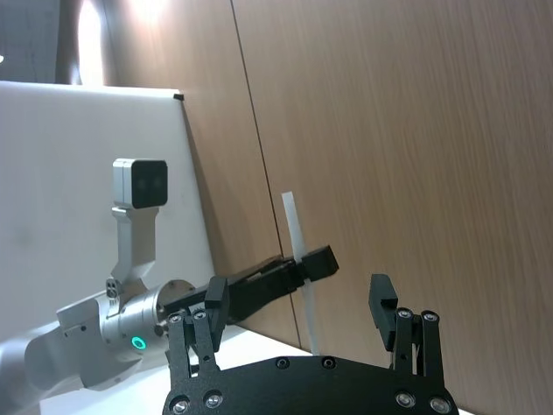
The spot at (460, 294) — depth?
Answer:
approx. 16.5 inches
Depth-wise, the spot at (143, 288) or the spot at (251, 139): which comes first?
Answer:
the spot at (143, 288)
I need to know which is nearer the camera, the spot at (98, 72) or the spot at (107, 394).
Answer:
the spot at (107, 394)
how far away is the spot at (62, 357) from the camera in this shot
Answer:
approx. 13.1 inches
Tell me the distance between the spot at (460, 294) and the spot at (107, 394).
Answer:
approx. 26.9 inches
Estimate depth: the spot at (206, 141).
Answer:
approx. 35.4 inches
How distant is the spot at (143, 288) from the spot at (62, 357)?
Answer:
approx. 4.3 inches
